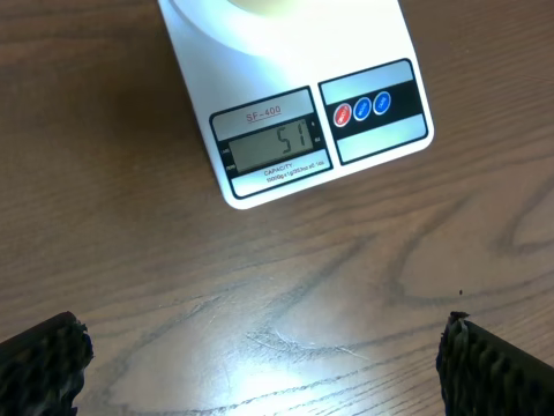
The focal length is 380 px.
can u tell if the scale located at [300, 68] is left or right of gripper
Right.
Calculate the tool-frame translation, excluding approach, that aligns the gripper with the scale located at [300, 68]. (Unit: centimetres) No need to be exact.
Right by 2 cm / up by 5 cm.
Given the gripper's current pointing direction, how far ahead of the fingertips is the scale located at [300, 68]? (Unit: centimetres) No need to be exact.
18 cm.
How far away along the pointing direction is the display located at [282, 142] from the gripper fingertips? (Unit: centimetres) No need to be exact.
16 cm.
